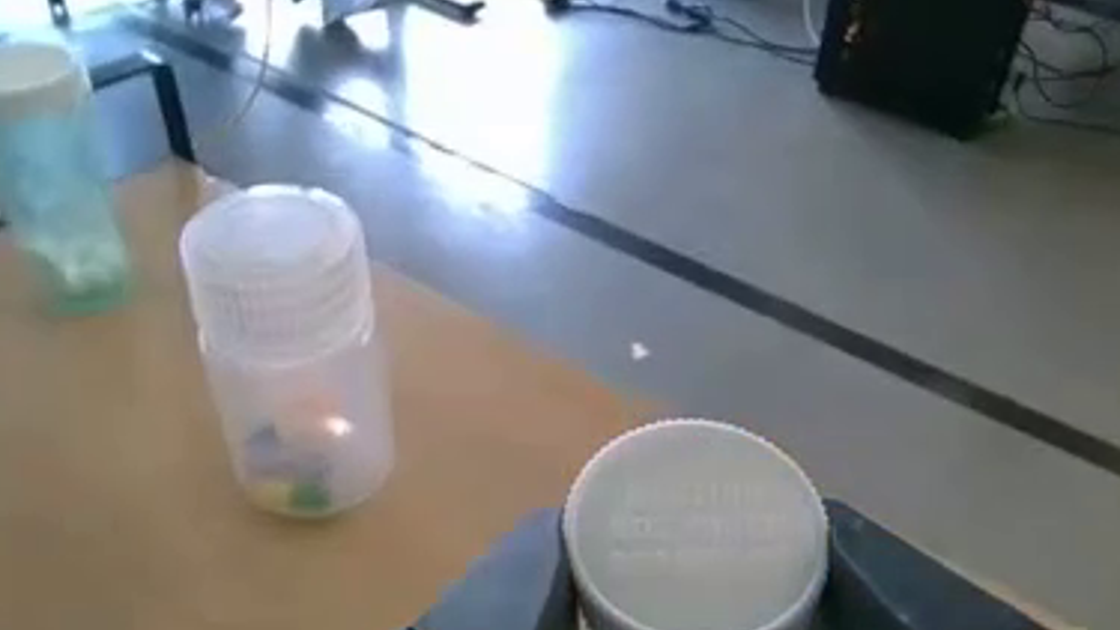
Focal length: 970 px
Q: How long is the bottle located at (270, 243) in centimeters?
A: 6.8 cm.
Q: What's the actual width across the bottle located at (270, 243) in centimeters?
A: 3.1 cm.
Q: Which is nearer to the camera, would you say: the white cap located at (694, 509) or the bottle located at (270, 243)?
A: The white cap.
